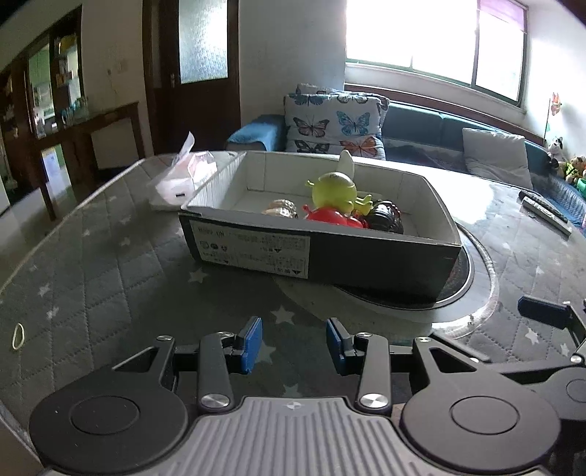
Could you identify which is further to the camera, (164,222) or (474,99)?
(474,99)

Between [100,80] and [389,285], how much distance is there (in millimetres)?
2867

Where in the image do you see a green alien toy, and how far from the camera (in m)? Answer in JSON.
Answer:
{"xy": [335, 192], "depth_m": 0.272}

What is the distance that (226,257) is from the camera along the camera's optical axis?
0.276 meters

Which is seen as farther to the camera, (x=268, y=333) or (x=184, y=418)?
(x=268, y=333)

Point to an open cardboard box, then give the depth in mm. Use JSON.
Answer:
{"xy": [319, 256], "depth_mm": 250}

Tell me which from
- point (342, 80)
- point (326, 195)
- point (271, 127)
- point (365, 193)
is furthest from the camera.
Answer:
point (342, 80)

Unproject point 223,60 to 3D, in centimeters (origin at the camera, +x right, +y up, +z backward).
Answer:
(-61.5, 169.7, -183.4)

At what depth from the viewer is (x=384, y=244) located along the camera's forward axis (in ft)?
0.749

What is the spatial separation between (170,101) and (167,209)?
2.328m

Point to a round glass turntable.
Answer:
[476,289]

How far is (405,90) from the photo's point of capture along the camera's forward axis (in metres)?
2.009

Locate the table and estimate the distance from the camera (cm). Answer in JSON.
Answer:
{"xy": [92, 256], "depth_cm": 30.3}

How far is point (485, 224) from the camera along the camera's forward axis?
0.391m

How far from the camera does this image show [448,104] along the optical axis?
5.814 ft

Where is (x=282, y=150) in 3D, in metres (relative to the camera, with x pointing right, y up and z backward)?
(-0.078, 0.630, -1.517)

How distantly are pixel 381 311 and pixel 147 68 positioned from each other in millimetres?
2512

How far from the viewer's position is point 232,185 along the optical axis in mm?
365

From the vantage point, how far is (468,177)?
22.90 inches

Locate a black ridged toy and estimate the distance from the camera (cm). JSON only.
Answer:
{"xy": [386, 216], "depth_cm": 29.1}

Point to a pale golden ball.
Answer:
(282, 209)

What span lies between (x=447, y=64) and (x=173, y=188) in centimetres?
290.9

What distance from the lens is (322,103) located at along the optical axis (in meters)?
1.450
